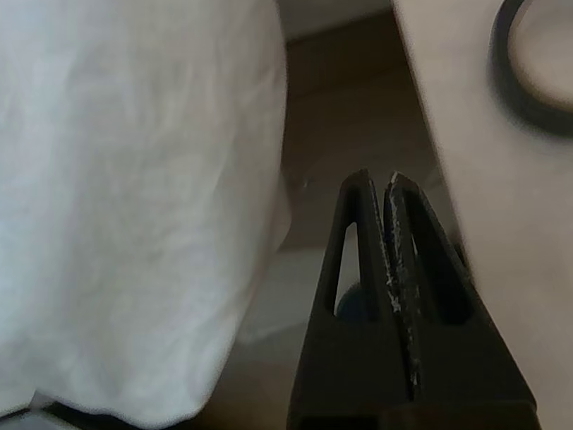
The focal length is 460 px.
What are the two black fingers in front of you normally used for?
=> They are used for gripping and holding objects.
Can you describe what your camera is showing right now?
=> My black gripper fingers point over a dim gap between a draped white cloth on the left and a pale surface on the right, which has a black ring-shaped object on it.
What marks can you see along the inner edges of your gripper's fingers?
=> There are pale, speckled scuff marks along the inner edges.
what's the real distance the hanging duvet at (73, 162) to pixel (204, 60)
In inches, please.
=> 2.4
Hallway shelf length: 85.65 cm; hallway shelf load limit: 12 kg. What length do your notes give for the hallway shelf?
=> The hallway shelf is 85.65 cm long.
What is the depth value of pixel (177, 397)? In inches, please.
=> 9.1
